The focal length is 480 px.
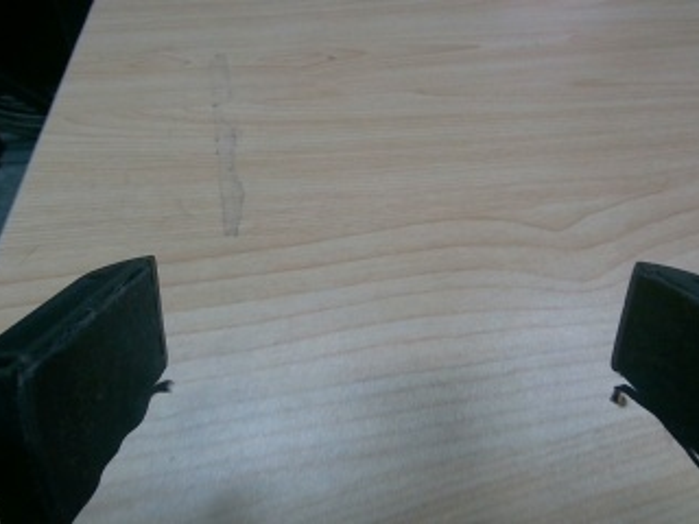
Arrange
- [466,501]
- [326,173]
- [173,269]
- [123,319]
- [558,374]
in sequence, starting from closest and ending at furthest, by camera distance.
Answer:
[123,319], [466,501], [558,374], [173,269], [326,173]

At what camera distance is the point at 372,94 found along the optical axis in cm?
24.8

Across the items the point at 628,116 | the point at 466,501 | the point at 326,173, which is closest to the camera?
the point at 466,501

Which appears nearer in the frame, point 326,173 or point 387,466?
point 387,466

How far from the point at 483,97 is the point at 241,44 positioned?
147 mm

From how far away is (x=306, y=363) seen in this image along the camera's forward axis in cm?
13.7

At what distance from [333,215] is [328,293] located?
0.127ft

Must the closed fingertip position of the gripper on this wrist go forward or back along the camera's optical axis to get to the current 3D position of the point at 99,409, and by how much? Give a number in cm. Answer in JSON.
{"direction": "back", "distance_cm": 4.5}

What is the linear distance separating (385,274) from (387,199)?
0.039 metres

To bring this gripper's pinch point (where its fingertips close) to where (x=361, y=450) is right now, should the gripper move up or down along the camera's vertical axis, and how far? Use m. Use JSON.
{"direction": "down", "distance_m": 0.040}

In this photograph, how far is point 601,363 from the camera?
140 mm

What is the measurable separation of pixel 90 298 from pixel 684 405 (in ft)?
0.314

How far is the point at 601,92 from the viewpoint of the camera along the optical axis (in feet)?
0.850

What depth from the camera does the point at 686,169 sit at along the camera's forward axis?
21.2cm

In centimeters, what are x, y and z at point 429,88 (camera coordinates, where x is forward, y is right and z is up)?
(25.6, 4.3, 9.4)

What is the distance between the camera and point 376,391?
0.132 metres

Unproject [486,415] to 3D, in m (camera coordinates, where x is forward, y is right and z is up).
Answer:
(0.128, 0.037, -0.042)

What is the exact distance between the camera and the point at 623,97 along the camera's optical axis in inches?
10.13

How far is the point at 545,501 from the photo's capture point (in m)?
0.114

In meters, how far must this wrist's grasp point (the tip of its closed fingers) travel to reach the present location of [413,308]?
0.041

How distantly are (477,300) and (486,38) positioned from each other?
22.3 cm

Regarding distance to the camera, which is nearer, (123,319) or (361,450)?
(123,319)

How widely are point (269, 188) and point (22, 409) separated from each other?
0.144m

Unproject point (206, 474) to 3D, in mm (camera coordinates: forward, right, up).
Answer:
(115, -35, -52)

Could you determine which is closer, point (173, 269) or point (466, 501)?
point (466, 501)

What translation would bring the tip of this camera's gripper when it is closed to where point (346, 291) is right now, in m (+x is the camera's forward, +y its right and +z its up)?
(0.042, -0.010, -0.002)

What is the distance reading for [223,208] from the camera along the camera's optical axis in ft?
0.596
